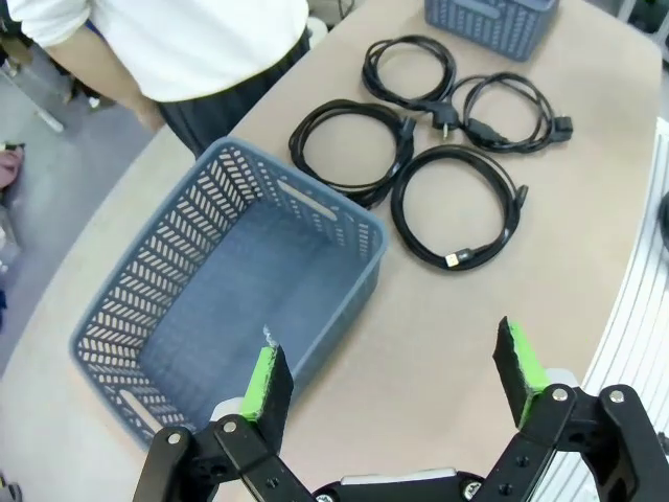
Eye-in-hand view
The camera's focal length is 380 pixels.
Q: What's the distance to the surface at <227, 243> from the camera position? Roughly is fine.
A: 48 cm
Q: The surface at <628, 351> and the surface at <143, 396>: which is further from the camera?
A: the surface at <628, 351>
Q: Depth of the surface at <461, 316> from the viewer? Roughly is fine.
A: 42 cm
Q: Tell me if the surface at <89, 375> is farther away than the surface at <224, 52>. Reply YES or NO.
A: NO
Q: Q: distance between the surface at <143, 396> and the surface at <227, 243>? Roughly is fine.
A: 22 cm
Q: 30 cm — is the surface at <207, 24> closer than that to the camera? Reply YES or NO.
A: NO
Q: how far away is the surface at <89, 375> from the surface at <628, 351>
Roughly is fine.
A: 77 cm
